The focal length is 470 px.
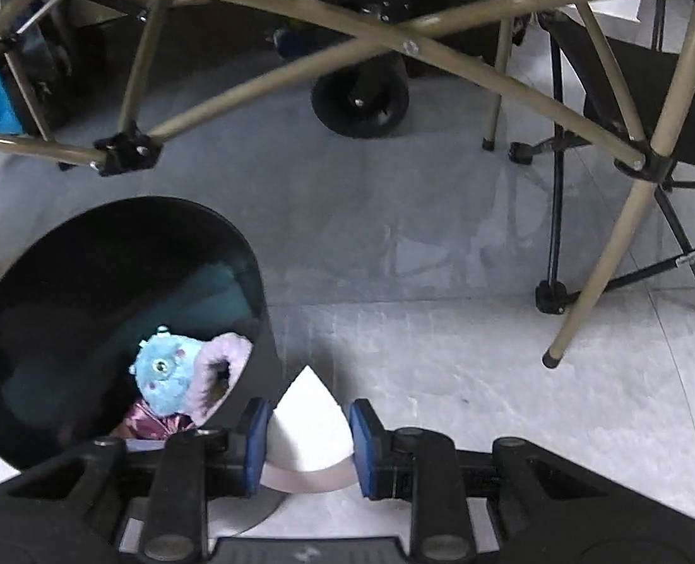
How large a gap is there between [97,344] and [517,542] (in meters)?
0.439

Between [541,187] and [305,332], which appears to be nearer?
[305,332]

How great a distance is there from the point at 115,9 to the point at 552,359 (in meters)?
0.882

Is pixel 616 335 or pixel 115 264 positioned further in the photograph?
pixel 616 335

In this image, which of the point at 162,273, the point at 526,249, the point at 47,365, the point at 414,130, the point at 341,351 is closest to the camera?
the point at 47,365

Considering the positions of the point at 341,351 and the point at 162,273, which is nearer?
the point at 162,273

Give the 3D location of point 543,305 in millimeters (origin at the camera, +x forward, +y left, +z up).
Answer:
(587, -261, -30)

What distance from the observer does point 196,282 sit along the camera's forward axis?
16.13 inches

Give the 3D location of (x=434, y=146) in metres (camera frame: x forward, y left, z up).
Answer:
(0.809, -0.158, 0.243)

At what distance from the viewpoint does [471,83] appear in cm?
95.3

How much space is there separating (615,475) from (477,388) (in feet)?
0.675

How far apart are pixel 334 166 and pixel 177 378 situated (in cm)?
46.8

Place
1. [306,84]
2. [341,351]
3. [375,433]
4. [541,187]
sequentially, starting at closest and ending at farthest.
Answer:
[375,433] < [341,351] < [541,187] < [306,84]

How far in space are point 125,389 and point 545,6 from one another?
50.6 cm

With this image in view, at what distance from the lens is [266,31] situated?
108.7 cm

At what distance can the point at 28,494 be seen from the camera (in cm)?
6.1

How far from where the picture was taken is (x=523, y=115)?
881mm

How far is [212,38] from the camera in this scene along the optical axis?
3.797 feet

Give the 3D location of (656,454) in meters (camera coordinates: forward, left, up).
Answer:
(0.460, -0.388, -0.207)

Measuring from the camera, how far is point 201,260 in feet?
1.246

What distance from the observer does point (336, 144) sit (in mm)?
814

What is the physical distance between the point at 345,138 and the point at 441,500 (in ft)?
2.658

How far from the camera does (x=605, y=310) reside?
591 mm
